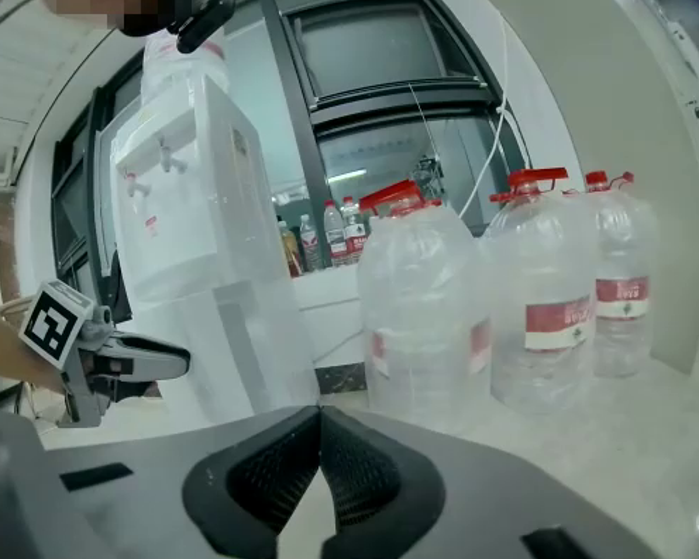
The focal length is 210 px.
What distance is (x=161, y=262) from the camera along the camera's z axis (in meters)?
0.335

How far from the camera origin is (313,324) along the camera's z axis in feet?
1.981

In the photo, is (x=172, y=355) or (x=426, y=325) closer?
(x=172, y=355)

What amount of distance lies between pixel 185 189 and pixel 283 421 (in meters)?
0.443

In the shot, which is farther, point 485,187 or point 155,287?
point 485,187

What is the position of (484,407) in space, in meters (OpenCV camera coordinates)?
(0.292, 0.259, 0.371)

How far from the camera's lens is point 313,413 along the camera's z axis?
0.091 metres

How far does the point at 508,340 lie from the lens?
388 mm

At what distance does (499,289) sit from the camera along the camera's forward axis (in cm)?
39.6

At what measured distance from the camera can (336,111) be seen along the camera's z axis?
2.656ft

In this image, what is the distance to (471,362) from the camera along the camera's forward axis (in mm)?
325

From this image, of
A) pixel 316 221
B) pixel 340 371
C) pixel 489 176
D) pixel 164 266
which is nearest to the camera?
pixel 164 266

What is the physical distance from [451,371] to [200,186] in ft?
1.769

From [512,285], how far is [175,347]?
587mm

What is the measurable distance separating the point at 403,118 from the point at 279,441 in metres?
1.206

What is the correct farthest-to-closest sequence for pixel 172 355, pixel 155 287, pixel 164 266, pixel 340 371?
pixel 340 371 → pixel 164 266 → pixel 155 287 → pixel 172 355

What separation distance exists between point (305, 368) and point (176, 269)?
0.397m

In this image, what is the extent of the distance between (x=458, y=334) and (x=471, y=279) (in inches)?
3.43

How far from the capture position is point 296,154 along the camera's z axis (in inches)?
35.06

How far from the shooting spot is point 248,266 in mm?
355

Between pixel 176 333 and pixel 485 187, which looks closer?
pixel 176 333

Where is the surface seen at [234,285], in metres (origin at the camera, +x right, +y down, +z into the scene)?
(-0.196, 0.007, 0.333)

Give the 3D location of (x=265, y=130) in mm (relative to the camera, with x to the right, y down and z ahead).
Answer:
(-381, -738, 888)
